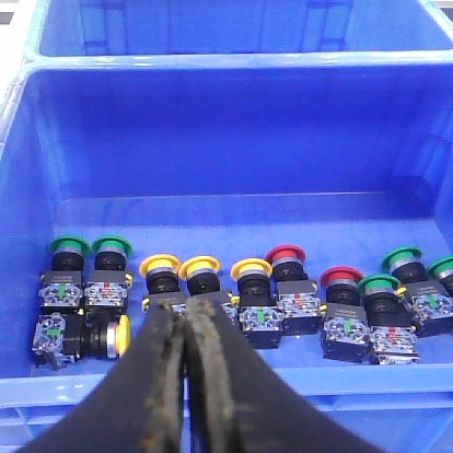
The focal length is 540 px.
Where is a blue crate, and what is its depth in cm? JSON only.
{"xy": [88, 15], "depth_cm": 76.9}
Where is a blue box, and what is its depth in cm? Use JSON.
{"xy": [350, 160], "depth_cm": 56.6}
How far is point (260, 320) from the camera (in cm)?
44.9
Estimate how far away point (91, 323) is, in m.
0.444
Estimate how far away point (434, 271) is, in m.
0.491
